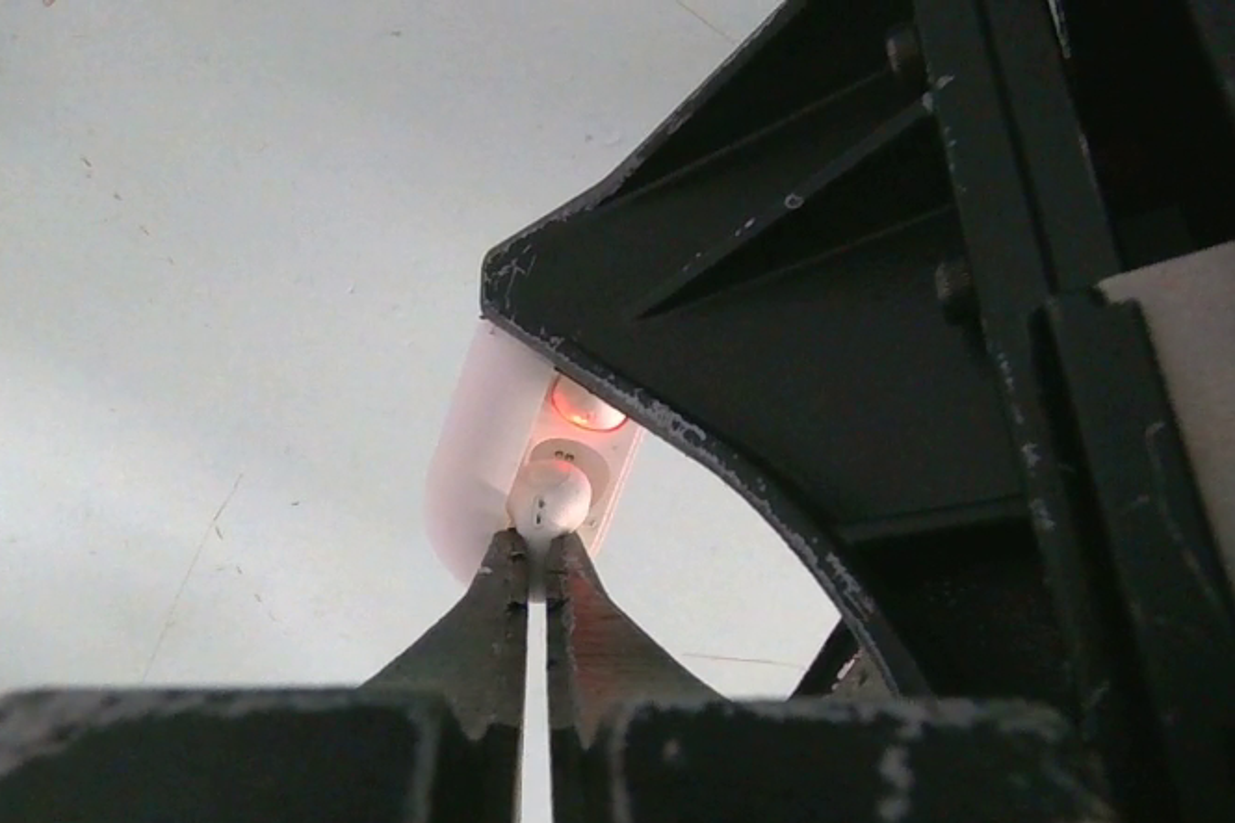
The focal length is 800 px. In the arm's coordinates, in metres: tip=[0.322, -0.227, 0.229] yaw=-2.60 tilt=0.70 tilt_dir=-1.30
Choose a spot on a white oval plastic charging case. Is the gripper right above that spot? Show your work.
White oval plastic charging case: pixel (519, 422)
Going straight down, the gripper lands at: (437, 396)
Error right in the picture ≈ -0.005 m, after correcting for the viewing angle (in raw pixels, the point is right of the landing spot)
Error up in the picture ≈ 0.024 m, after correcting for the viewing angle (in raw pixels, the point is below the landing spot)
Picture right, in the arm's axes = (cos(yaw), sin(yaw)) = (cos(-2.60), sin(-2.60)) = (-0.857, -0.516)
Picture up, in the arm's axes = (-sin(yaw), cos(yaw)) = (0.516, -0.857)
Move = error right * picture right + error up * picture up = -0.005 * (-0.857, -0.516) + 0.024 * (0.516, -0.857) = (0.017, -0.018) m
Target = tip + move = (0.322, -0.227) + (0.017, -0.018) = (0.339, -0.245) m
Length of the move = sqrt(0.017^2 + (-0.018)^2) = 0.025 m
Lined up (within 0.02 m)? 0.025 >= 0.02, so no
